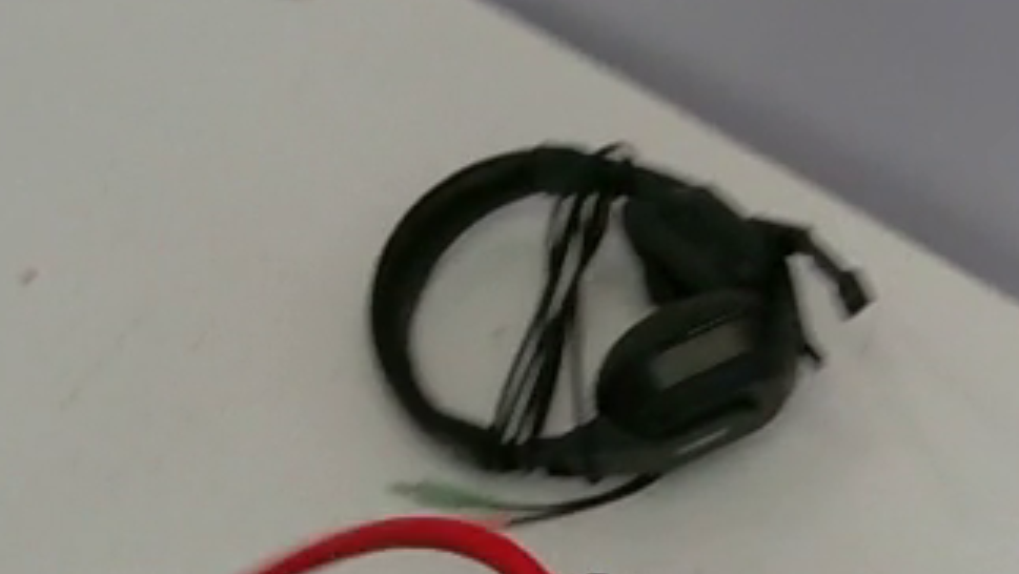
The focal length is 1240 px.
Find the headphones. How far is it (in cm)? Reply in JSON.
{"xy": [701, 370], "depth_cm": 49.9}
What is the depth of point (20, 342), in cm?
57.4
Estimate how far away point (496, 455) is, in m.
0.522
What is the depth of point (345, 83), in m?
0.658
